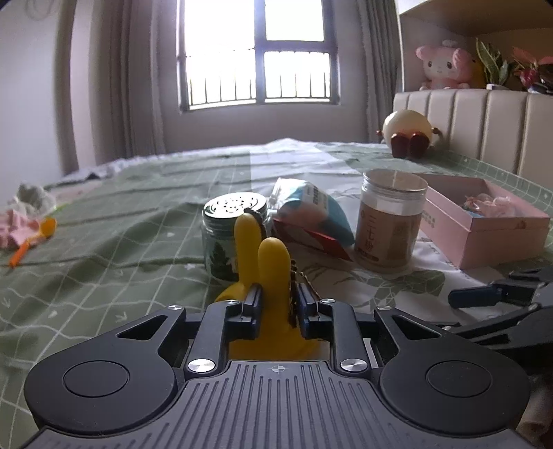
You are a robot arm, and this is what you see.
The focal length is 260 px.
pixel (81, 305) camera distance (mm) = 211
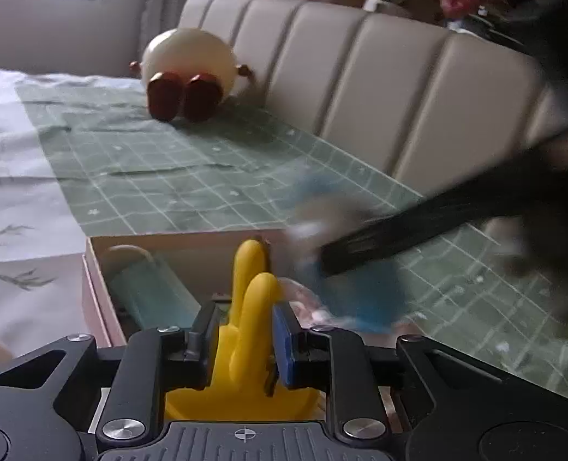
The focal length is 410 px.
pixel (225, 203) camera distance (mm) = 524
